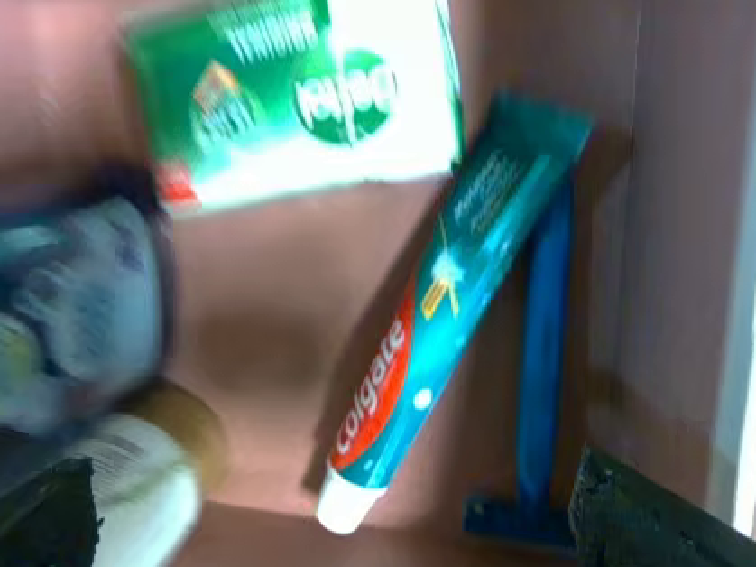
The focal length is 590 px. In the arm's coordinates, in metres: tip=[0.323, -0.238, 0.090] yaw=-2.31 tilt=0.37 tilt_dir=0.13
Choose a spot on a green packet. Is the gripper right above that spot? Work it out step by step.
Green packet: at (300, 73)
Where the gripper would land: (397, 340)
Offset right in the image: about -0.026 m
Offset up in the image: about 0.073 m
Image right, in the arm's axes = (cos(yaw), sin(yaw)) = (cos(-2.31), sin(-2.31)) = (-0.674, -0.739)
Image up, in the arm's axes = (-sin(yaw), cos(yaw)) = (0.739, -0.674)
Move = offset right * image right + offset up * image up = -0.026 * (-0.674, -0.739) + 0.073 * (0.739, -0.674) = (0.071, -0.030) m
Goal = tip + move = (0.323, -0.238) + (0.071, -0.030) = (0.394, -0.268) m
Distance to move = sqrt(0.071^2 + (-0.030)^2) = 0.077 m
Lined up (within 0.02 m)? 0.077 >= 0.02, so no
